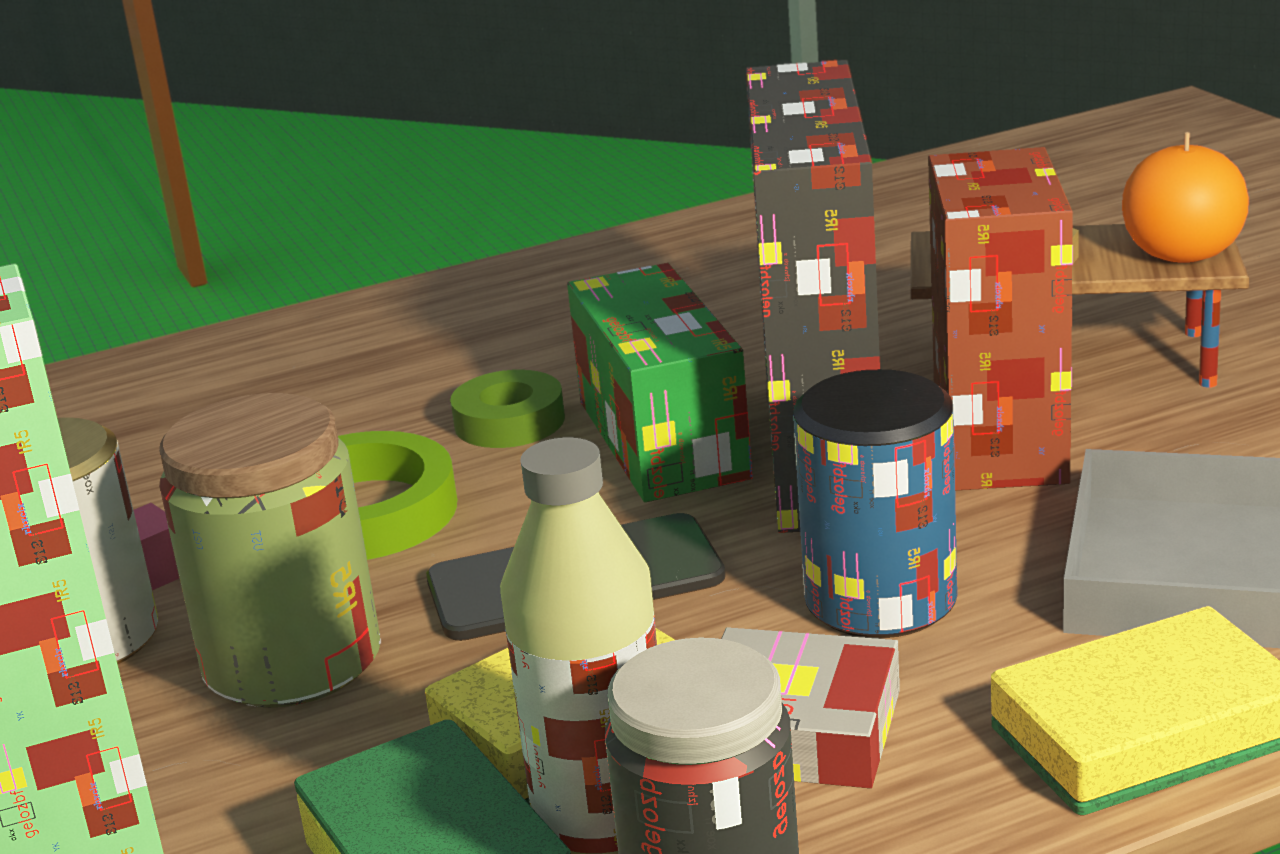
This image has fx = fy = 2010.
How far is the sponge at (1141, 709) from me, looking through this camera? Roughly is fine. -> It's roughly 33 inches from the lens.
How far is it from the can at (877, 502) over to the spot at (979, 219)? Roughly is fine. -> Looks like 7 inches.
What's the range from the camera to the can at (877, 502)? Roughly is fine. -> Its depth is about 36 inches.
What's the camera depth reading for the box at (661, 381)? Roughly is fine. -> The depth is 42 inches.
